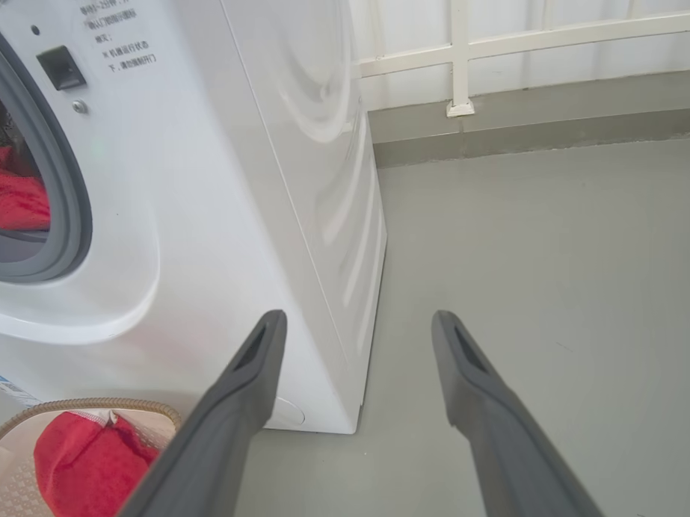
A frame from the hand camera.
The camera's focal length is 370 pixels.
- viewer distance to the point at (x=512, y=217): 0.714 m
- estimated 3D distance, the point at (x=414, y=162) to the point at (x=409, y=293): 0.452 m
- the point at (x=429, y=133) camera distance: 0.895 m
- front-most of the point at (x=584, y=71), the point at (x=225, y=290): the point at (x=225, y=290)
- the point at (x=467, y=197) distance from viewpoint: 0.798 m
- Euclidean the point at (x=467, y=197)–the point at (x=225, y=290): 0.641 m
- the point at (x=429, y=133) to the point at (x=584, y=71) straight line: 0.449 m
